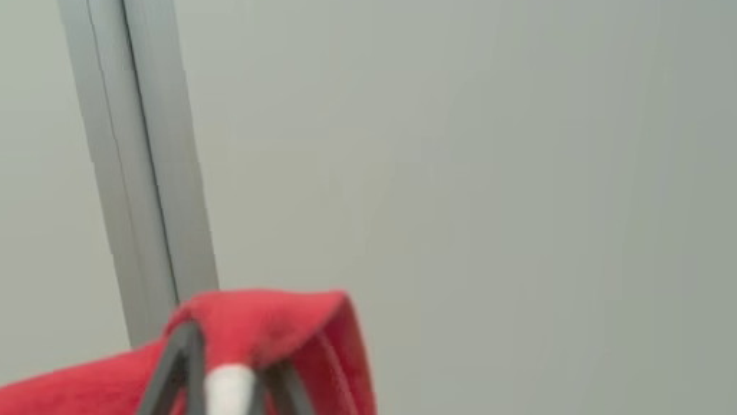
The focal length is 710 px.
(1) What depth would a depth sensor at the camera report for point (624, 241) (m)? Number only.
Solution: 0.450
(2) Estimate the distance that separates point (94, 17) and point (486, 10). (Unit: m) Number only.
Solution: 0.232
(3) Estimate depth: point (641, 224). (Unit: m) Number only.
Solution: 0.449
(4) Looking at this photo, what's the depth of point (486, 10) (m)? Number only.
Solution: 0.430
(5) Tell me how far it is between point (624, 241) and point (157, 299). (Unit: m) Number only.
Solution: 0.291
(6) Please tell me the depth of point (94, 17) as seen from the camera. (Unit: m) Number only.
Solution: 0.432
